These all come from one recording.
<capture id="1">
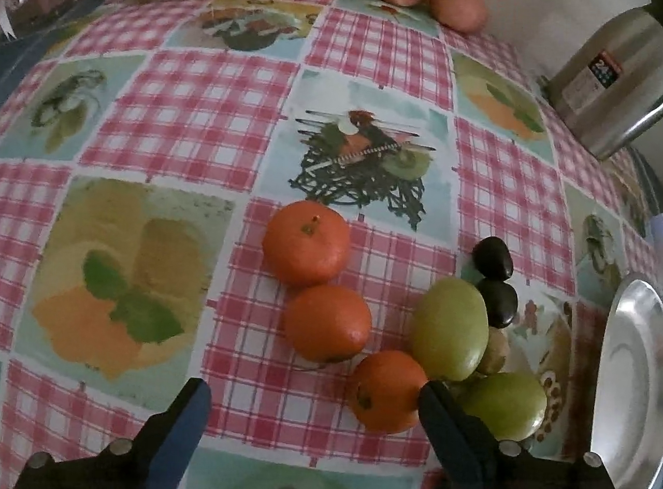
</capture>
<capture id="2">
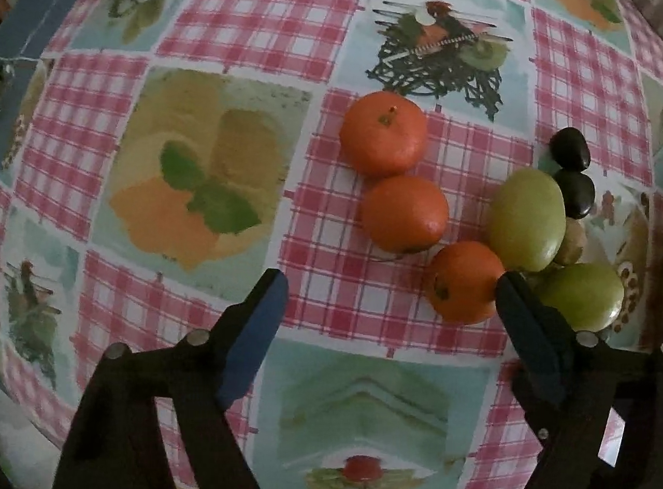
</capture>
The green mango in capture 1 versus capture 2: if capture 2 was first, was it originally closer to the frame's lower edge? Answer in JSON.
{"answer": "no"}
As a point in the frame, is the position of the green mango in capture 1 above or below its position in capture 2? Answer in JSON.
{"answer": "below"}
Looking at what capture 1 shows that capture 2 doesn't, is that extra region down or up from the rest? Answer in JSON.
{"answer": "up"}
